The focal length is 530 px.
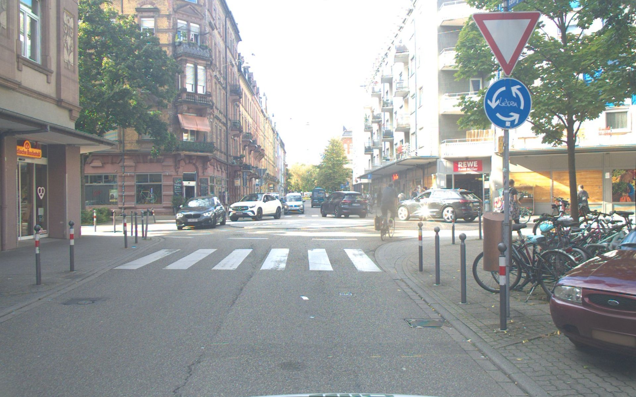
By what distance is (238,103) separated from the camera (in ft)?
202

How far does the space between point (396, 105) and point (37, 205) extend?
36560 millimetres

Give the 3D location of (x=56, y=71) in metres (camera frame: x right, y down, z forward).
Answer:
(-8.31, -3.68, 16.69)

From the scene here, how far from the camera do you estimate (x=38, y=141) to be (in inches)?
634

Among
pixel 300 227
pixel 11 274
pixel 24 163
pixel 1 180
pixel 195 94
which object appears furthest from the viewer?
pixel 195 94

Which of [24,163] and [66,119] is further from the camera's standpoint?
[66,119]

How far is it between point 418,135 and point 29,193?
90.7ft

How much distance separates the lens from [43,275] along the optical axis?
994cm

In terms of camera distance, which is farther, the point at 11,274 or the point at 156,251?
the point at 156,251

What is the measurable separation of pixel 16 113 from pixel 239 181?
4431 centimetres

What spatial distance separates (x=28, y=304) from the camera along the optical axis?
7.33 meters

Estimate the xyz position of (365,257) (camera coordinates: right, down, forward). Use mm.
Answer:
(1027, 1442, 13083)

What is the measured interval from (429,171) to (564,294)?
32928mm

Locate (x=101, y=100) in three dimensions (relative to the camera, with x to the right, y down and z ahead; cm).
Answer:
(-1310, -535, 3160)

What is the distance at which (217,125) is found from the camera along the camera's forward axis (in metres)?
47.1

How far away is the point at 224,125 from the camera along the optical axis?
50652 mm

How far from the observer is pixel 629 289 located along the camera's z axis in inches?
172

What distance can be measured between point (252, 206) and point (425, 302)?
25020mm

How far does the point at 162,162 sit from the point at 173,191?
2209mm

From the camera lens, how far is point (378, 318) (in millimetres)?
6747

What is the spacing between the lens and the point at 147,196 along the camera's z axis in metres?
39.7

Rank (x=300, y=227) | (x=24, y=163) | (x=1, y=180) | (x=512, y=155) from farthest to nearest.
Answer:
(x=512, y=155) → (x=300, y=227) → (x=24, y=163) → (x=1, y=180)

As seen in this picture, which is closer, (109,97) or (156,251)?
(156,251)
